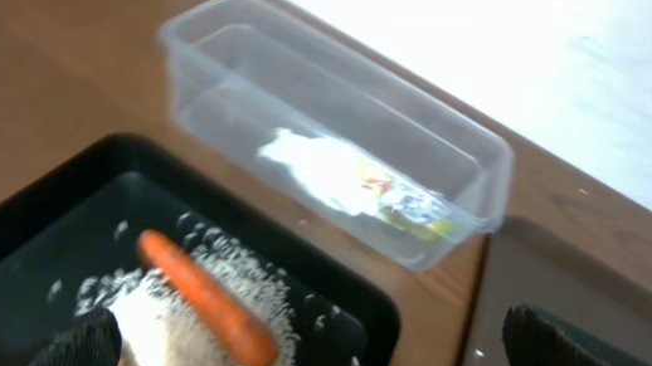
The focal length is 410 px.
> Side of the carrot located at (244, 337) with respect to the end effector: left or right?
Going by the photo, left.
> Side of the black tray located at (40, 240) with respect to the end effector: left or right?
Going by the photo, left.
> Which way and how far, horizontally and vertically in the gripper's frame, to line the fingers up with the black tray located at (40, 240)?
It's 19.6 cm to the left and 9.3 cm down.
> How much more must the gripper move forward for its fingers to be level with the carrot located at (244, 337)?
Close to 12.2 cm.
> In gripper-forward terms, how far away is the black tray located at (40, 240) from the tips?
17.2 cm more.
